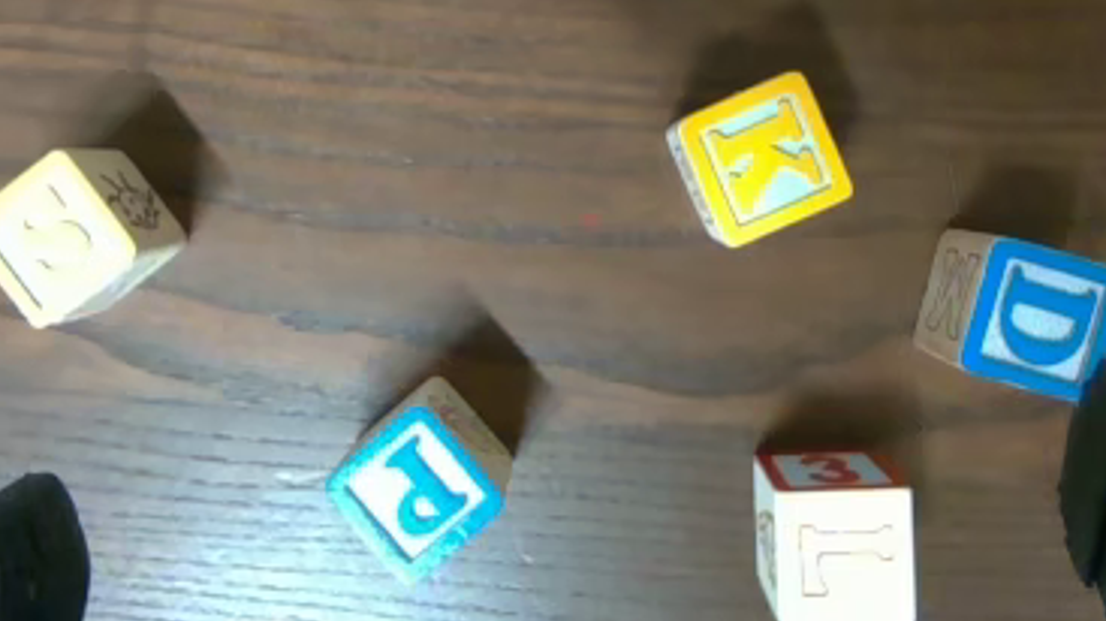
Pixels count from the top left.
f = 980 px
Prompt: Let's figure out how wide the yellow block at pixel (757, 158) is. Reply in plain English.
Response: 3.2 cm, roughly.

